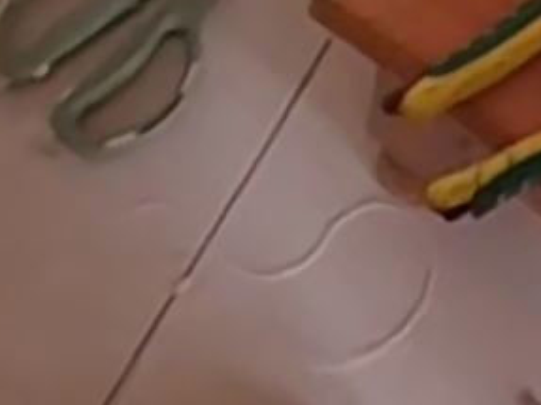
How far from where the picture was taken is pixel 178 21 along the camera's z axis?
72.1 centimetres

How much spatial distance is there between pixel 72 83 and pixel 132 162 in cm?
5.1

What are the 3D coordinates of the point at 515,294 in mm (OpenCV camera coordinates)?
(124, 47, 726)

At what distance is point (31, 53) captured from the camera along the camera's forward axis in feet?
2.348

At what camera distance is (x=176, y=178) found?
2.360ft

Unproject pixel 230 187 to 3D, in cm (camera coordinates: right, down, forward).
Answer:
(-2.0, -0.8, 71.7)

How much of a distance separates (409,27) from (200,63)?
0.259 metres

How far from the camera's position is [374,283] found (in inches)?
27.19

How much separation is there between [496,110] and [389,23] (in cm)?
4.5

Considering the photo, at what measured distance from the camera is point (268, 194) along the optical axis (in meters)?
0.709

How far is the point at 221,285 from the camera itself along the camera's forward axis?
0.699m

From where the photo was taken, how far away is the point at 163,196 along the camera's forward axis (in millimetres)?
718

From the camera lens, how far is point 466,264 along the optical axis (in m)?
0.702

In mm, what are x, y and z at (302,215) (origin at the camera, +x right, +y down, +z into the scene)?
(16, 7, 715)

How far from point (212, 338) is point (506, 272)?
15.2 centimetres

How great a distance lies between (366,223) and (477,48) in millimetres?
253

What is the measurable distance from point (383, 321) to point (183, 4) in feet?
0.616

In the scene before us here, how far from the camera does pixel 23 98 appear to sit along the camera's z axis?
2.371 ft
